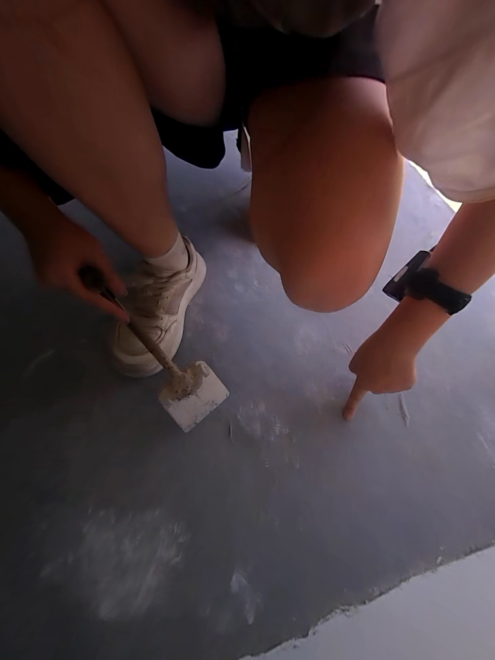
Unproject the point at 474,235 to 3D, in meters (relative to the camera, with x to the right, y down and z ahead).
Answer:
(0.238, -0.099, 0.283)

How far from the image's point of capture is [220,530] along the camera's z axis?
0.385 m

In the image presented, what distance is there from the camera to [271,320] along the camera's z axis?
0.520 m

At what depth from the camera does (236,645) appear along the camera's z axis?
0.333 meters

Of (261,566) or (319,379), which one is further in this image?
(319,379)

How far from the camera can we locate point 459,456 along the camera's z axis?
0.427 meters

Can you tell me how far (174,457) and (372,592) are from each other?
320 millimetres

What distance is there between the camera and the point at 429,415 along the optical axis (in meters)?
0.452

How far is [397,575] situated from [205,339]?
441 mm

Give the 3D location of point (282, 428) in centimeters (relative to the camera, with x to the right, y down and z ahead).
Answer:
(5.6, 15.9, 43.8)

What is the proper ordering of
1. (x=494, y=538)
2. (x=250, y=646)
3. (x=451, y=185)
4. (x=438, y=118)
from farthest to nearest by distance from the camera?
(x=494, y=538), (x=250, y=646), (x=451, y=185), (x=438, y=118)

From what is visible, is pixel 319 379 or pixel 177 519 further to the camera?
pixel 319 379

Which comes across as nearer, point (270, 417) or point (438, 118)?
point (438, 118)

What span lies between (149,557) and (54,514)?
151 mm

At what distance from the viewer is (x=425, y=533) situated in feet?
1.252

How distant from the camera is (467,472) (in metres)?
0.417

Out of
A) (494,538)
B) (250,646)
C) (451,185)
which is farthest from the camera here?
(494,538)

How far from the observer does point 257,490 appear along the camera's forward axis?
0.404 meters

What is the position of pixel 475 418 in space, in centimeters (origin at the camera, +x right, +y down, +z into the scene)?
(38.5, 15.0, 45.6)

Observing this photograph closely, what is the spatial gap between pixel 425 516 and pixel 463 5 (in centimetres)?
53.1

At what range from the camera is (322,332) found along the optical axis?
50.7cm

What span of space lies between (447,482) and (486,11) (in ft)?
1.680

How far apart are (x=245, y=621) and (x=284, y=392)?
29.6cm
